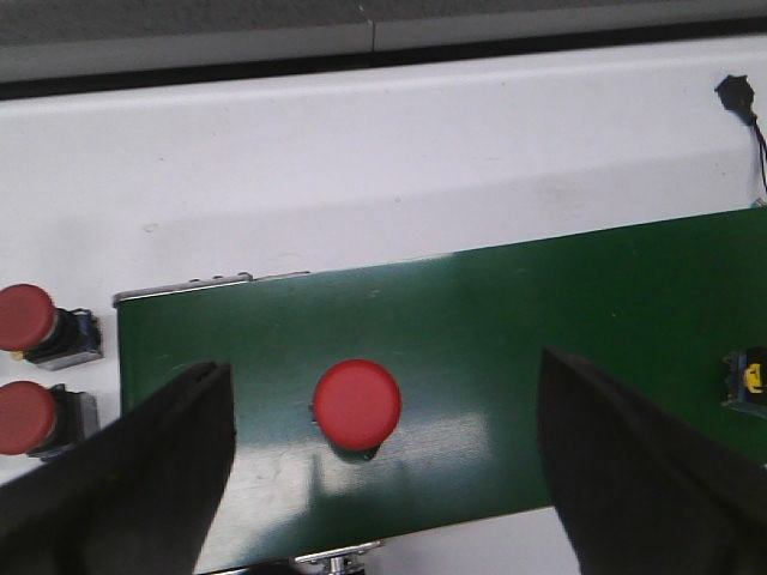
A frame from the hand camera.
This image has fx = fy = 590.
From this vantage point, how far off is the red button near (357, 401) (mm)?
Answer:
Approximately 265 mm.
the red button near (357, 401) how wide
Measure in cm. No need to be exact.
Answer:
Approximately 4 cm.
